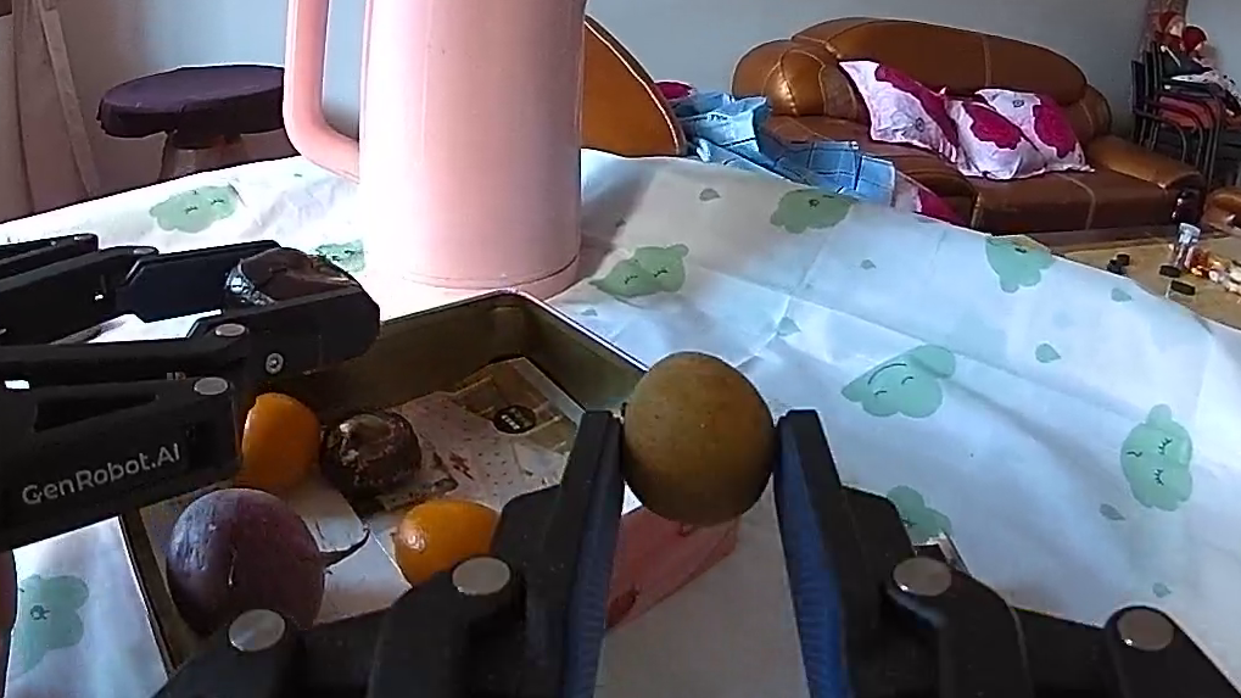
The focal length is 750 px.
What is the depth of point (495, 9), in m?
0.362
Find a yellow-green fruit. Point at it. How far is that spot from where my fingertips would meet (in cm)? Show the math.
Where the fingertips would meet: pixel (698, 445), depth ~ 12.9 cm
Yellow-green fruit: pixel (699, 442), depth ~ 10.9 cm
Ahead = object depth - fingertip depth = 10.9 - 12.9 = -2.0 cm
Right of the fingertips ~ 0.0 cm
Down from the fingertips ~ -0.6 cm
Total distance = sqrt(ahead**2 + right**2 + down**2) = sqrt((-2.0)**2 + 0.0**2 + (-0.6)**2) = 2.1 cm
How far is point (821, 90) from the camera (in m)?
2.531
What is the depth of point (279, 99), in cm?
176.2
